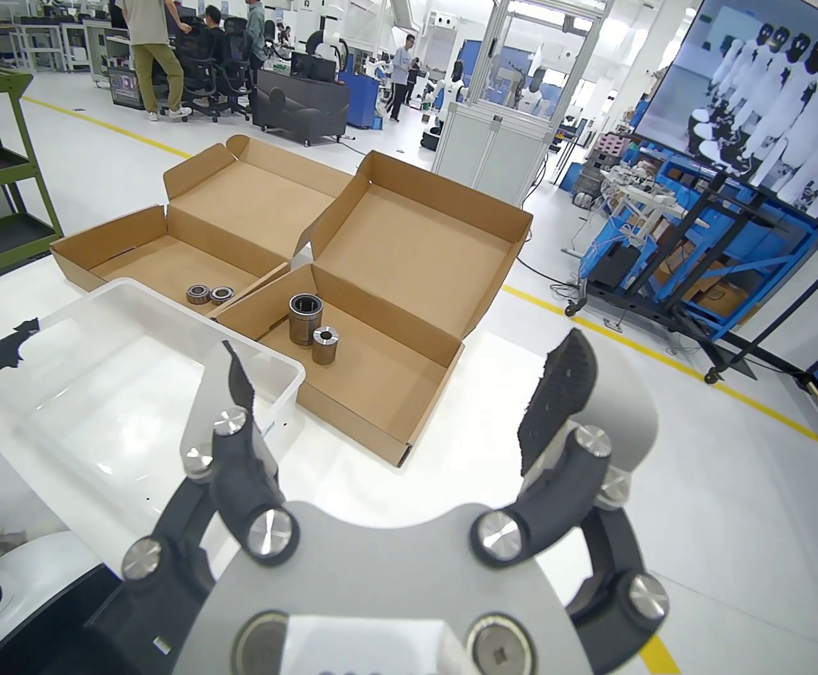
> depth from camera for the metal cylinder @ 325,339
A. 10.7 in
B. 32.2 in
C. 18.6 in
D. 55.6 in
C.
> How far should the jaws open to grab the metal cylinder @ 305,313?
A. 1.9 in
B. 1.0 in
A.
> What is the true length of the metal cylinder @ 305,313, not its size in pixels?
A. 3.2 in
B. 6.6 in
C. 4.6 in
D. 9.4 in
A.
